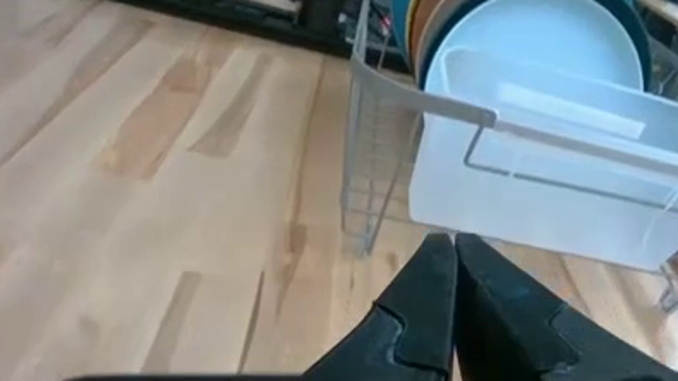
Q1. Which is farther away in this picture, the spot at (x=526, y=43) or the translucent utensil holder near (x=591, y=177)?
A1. the spot at (x=526, y=43)

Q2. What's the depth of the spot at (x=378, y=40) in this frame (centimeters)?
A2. 65.8 centimeters

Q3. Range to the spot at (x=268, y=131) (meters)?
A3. 0.495 meters

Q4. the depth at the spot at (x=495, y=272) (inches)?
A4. 3.3 inches

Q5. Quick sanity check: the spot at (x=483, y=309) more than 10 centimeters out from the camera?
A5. no

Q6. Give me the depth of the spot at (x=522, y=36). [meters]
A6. 0.417 meters

